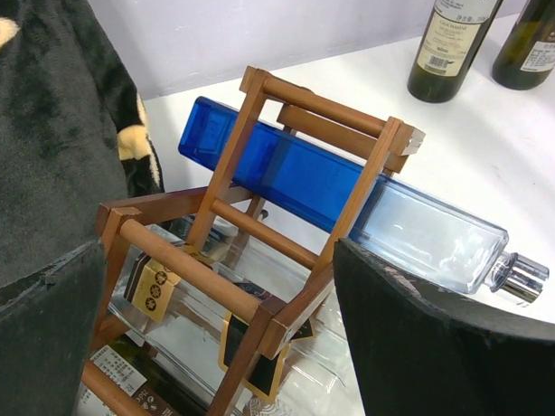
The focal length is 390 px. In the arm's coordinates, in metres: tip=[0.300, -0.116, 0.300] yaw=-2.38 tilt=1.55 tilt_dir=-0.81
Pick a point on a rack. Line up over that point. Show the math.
Rack: at (383, 140)
Going straight down, the gripper lands at: (230, 311)
Error right in the picture ≈ 0.103 m
Error up in the picture ≈ 0.110 m
Picture right, in the arm's axes = (cos(yaw), sin(yaw)) = (cos(-2.38), sin(-2.38)) = (-0.724, -0.690)
Picture up, in the arm's axes = (-sin(yaw), cos(yaw)) = (0.690, -0.724)
Move = error right * picture right + error up * picture up = 0.103 * (-0.724, -0.690) + 0.110 * (0.690, -0.724) = (0.001, -0.151) m
Goal = tip + move = (0.300, -0.116) + (0.001, -0.151) = (0.301, -0.267) m
Length of the move = sqrt(0.001^2 + (-0.151)^2) = 0.151 m
Already lined up (within 0.02 m)? 0.151 >= 0.02, so no
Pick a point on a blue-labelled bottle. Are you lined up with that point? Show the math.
Blue-labelled bottle: at (441, 243)
Going straight down, the gripper lands at: (230, 311)
Error right in the picture ≈ 0.154 m
Error up in the picture ≈ 0.073 m
Picture right, in the arm's axes = (cos(yaw), sin(yaw)) = (cos(-2.38), sin(-2.38)) = (-0.724, -0.690)
Picture up, in the arm's axes = (-sin(yaw), cos(yaw)) = (0.690, -0.724)
Move = error right * picture right + error up * picture up = 0.154 * (-0.724, -0.690) + 0.073 * (0.690, -0.724) = (-0.061, -0.159) m
Goal = tip + move = (0.300, -0.116) + (-0.061, -0.159) = (0.239, -0.275) m
Length of the move = sqrt((-0.061)^2 + (-0.159)^2) = 0.170 m
Lined up (within 0.02 m)? 0.170 >= 0.02, so no
